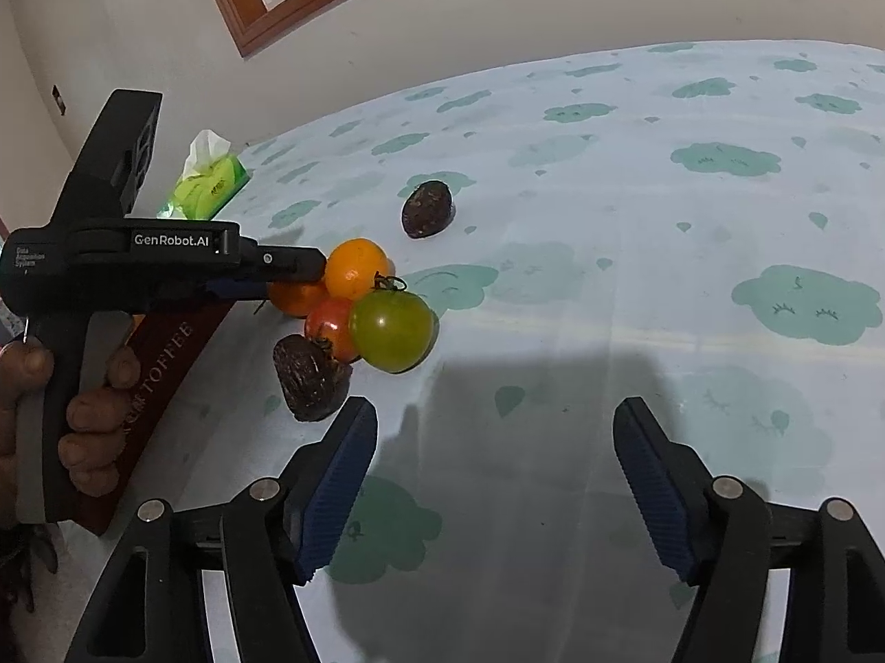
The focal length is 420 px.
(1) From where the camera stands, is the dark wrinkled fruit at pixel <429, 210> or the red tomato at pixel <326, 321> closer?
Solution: Pretty sure it's the red tomato.
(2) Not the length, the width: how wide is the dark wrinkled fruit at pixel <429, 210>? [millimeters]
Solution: It's about 32 millimeters across.
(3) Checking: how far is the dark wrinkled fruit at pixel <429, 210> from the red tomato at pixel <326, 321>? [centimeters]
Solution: That's roughly 9.5 centimeters.
